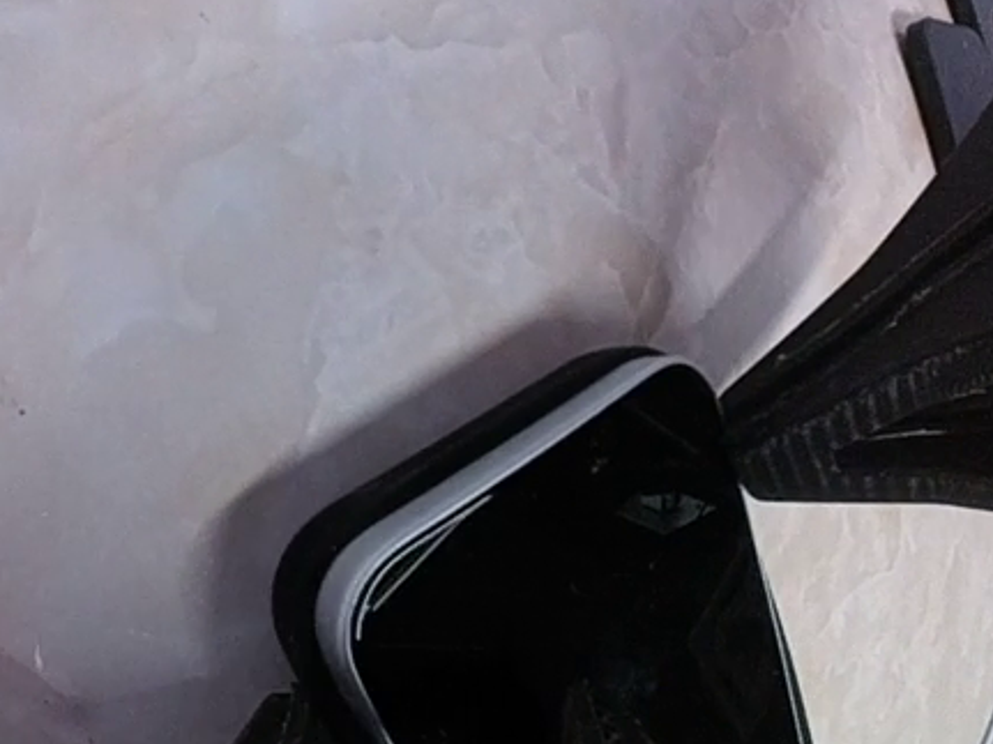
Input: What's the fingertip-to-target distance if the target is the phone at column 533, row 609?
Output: Something like 0.8in.
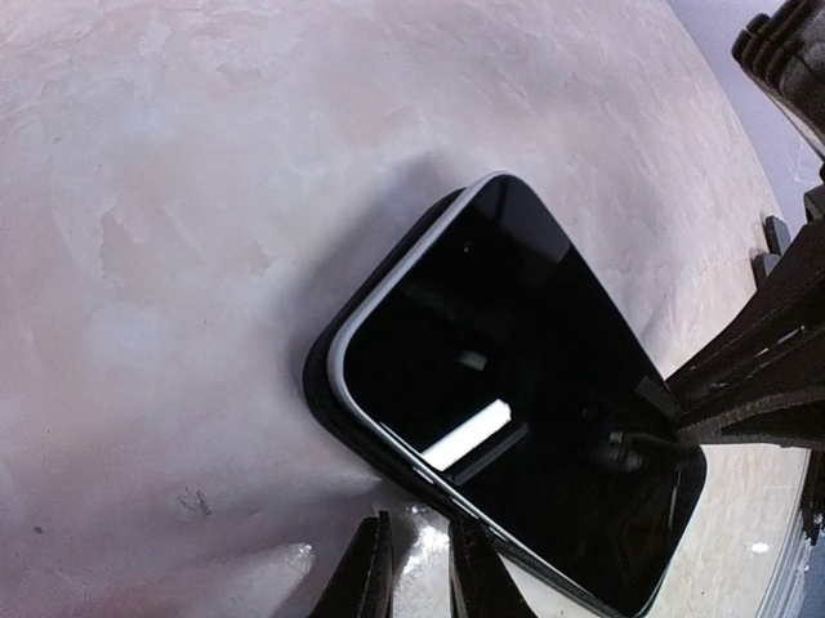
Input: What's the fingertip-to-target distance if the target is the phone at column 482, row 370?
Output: Something like 1.6in.
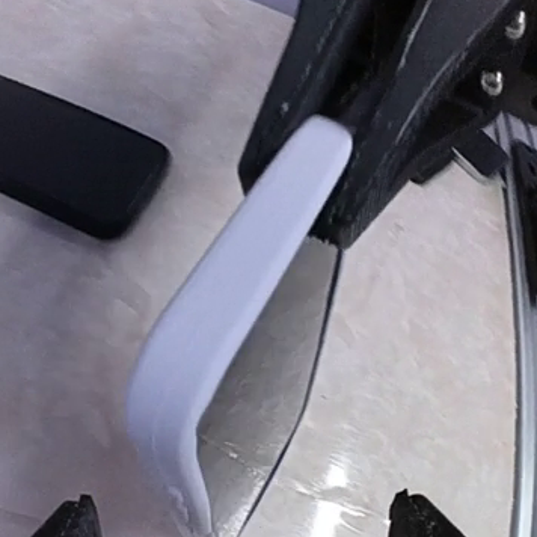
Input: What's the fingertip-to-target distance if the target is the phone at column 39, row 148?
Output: Something like 9.3in.
